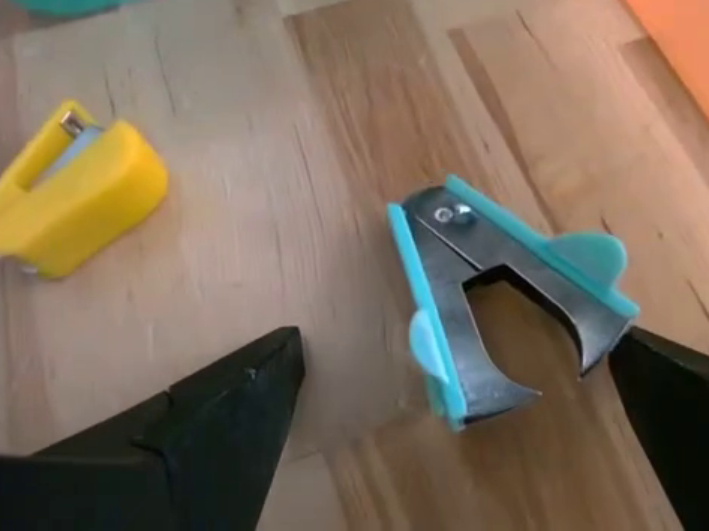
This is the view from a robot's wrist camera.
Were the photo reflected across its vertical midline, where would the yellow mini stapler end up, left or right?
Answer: right
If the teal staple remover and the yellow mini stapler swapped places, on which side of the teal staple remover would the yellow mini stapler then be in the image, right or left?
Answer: right
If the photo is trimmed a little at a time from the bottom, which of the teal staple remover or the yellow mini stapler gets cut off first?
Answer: the teal staple remover
